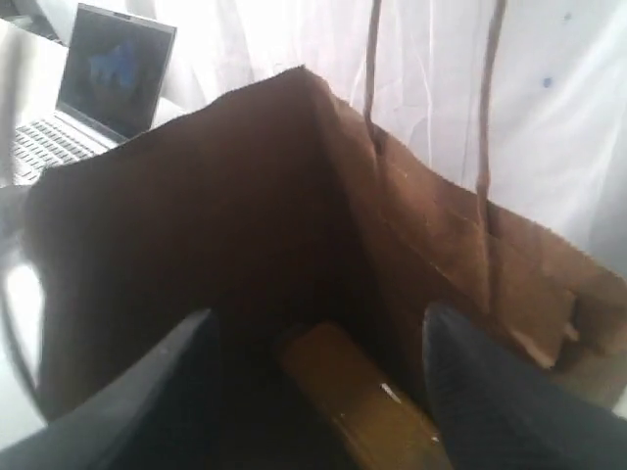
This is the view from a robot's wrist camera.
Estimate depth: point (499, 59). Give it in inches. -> 19.6 inches
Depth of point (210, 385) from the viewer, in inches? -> 4.5 inches
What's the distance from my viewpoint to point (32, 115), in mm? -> 873 millimetres
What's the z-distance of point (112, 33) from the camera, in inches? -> 29.9 inches
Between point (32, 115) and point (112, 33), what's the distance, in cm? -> 24.4 centimetres
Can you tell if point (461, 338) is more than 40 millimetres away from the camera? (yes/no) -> Yes
